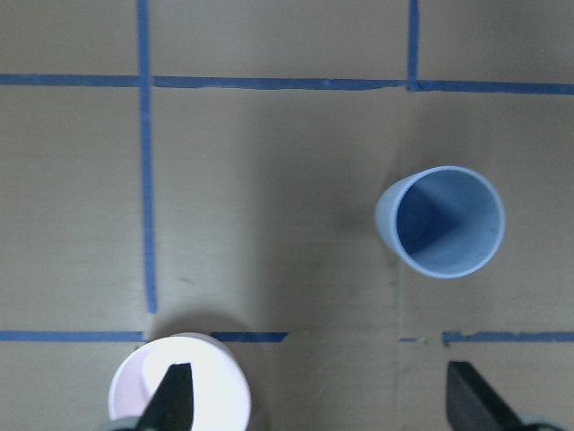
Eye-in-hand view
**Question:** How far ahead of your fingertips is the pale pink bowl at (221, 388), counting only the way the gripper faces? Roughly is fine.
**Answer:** about 23 cm

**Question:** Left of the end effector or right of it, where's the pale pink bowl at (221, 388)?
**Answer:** left

